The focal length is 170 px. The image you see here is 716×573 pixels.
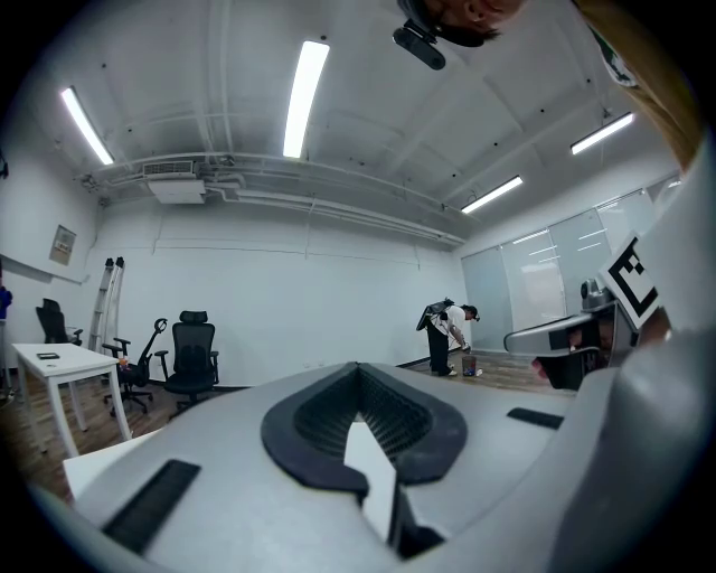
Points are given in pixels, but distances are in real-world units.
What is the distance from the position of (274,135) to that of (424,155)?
2.500m

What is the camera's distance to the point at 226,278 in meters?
2.103

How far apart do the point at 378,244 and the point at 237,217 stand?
260.9 centimetres

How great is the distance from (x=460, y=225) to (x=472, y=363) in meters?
3.626

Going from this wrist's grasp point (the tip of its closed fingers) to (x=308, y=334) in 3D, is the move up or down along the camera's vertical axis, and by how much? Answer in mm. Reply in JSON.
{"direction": "down", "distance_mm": 707}

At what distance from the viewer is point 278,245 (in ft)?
8.273

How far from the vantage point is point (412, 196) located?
10.629ft

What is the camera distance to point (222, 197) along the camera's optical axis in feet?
7.295

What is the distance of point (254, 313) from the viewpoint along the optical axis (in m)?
2.197

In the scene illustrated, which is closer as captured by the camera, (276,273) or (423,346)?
(276,273)

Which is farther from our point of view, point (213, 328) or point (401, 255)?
point (401, 255)

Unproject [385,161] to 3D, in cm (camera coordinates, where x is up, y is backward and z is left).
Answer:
(223.3, -265.7, -52.1)

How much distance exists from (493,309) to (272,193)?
486.1cm

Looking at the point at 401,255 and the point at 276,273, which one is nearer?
the point at 276,273

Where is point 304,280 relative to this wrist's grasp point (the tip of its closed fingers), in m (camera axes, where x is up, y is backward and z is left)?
(0.119, -2.499, 0.829)

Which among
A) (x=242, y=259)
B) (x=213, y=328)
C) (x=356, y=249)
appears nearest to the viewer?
(x=213, y=328)

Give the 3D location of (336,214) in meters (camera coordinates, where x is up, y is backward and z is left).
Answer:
(1.151, -2.639, 0.336)

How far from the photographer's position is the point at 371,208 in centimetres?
322.0

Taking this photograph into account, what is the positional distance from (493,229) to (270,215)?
479.2 centimetres

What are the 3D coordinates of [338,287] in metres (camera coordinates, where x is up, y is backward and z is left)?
(-0.044, -2.829, 0.308)

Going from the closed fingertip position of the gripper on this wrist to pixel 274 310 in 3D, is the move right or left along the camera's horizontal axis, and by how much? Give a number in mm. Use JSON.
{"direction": "left", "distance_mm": 1214}

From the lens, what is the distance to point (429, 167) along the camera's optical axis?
9.095ft

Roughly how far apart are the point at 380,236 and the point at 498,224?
2.873 metres

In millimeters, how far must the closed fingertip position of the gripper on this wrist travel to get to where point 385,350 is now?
3152

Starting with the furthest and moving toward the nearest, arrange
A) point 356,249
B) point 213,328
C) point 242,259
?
point 356,249 → point 242,259 → point 213,328

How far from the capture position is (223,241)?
2.153 metres

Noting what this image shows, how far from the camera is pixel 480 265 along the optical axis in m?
3.624
